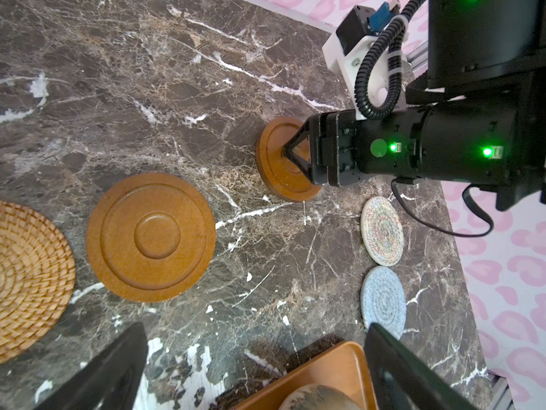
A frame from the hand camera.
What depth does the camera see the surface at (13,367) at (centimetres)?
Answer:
14.6
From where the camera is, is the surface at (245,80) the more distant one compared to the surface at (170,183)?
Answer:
Yes.
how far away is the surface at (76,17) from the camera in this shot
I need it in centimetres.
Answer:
20.2
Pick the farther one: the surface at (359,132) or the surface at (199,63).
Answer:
surface at (199,63)
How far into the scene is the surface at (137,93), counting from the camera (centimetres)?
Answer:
22.1
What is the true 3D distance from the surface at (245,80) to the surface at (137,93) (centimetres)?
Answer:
13.4
